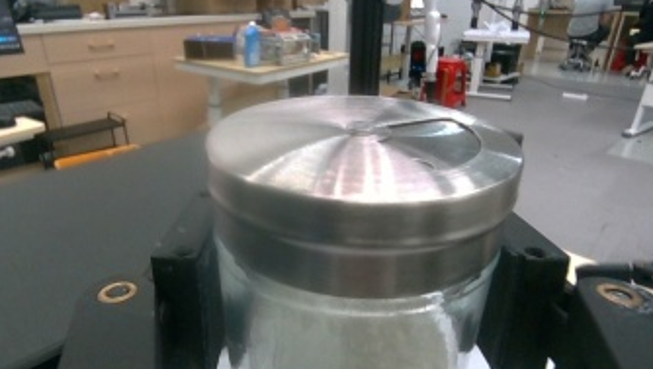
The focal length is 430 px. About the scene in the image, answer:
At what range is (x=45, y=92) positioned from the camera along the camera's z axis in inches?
77.79

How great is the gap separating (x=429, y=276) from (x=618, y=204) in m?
2.592

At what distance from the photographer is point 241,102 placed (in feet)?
8.080

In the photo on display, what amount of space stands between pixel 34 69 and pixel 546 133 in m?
3.240

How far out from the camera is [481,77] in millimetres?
4171

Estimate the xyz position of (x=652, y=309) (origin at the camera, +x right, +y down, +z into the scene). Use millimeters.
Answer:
(49, 19, 67)

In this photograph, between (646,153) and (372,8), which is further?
(646,153)

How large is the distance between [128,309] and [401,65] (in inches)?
159.16

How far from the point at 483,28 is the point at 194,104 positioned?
290.6cm

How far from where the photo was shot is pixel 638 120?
3142mm

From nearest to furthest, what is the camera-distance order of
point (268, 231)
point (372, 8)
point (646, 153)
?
1. point (268, 231)
2. point (372, 8)
3. point (646, 153)

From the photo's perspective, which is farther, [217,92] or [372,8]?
[217,92]

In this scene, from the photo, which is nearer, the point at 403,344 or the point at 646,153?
the point at 403,344

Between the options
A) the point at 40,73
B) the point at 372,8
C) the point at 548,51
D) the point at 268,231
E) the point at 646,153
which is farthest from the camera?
the point at 548,51

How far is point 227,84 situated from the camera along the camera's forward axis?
235.5 centimetres

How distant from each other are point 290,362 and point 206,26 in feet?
8.816

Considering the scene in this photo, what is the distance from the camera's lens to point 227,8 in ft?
8.370

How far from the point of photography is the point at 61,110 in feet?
6.699

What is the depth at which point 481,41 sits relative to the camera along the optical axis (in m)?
3.937

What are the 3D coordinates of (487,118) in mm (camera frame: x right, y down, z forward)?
(1277, -530, 3477)

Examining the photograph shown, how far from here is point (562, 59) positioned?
18.443 ft

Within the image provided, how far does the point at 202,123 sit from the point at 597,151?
101.06 inches

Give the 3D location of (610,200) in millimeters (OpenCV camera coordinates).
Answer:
(1447, 80, 2256)
